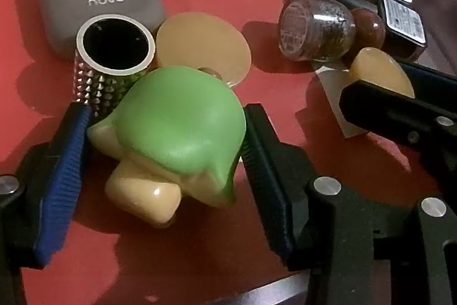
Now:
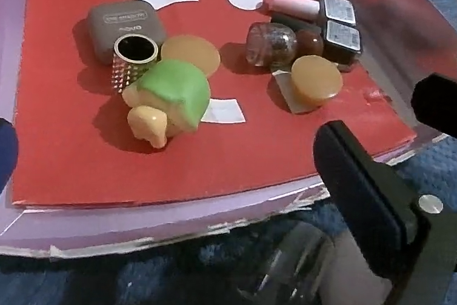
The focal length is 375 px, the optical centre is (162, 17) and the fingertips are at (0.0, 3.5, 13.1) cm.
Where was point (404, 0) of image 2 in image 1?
out of view
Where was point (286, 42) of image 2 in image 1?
[343, 27]
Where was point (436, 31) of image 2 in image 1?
out of view
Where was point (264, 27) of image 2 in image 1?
[309, 3]
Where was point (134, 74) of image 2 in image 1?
[110, 91]
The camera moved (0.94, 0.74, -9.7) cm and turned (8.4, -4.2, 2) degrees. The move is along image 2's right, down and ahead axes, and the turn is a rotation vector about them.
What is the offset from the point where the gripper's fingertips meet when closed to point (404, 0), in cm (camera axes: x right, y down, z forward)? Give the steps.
Match in image 1: out of view, so can't triangulate
Estimated depth ≈ 26.5 cm
Right of the camera ≈ 20.2 cm
Down from the camera ≈ -1.4 cm
Offset = (right, down, depth) - fingertips = (20.2, -1.4, 26.5) - (0.0, 3.5, 13.1) = (20.2, -4.9, 13.4) cm
Would the fingertips close on that exact spot? no
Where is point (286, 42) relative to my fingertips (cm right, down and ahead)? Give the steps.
Match in image 1: (343, 27)
Lens distortion: large, but it has little effect on this depth
Without the rotation = (343, 27) rotated by (-8.4, 4.2, -2) degrees = (382, 77)
Shift in x = 382 - 286 = 96 px
Pixels from centre = 382 - 162 = 220 px
Depth = (focal length * move right - pixels from centre * move ahead) / shift = (375 * 0.94 - 220 * (-9.7)) / 96 = (352.5 - (-2134)) / 96 = 2486.5 / 96 = 25.9 cm
Right of the camera ≈ 8.9 cm
Down from the camera ≈ 1.8 cm
Offset = (right, down, depth) - fingertips = (8.9, 1.8, 25.9) - (0.0, 3.5, 13.1) = (8.9, -1.7, 12.8) cm
Would the fingertips close on that exact spot? no
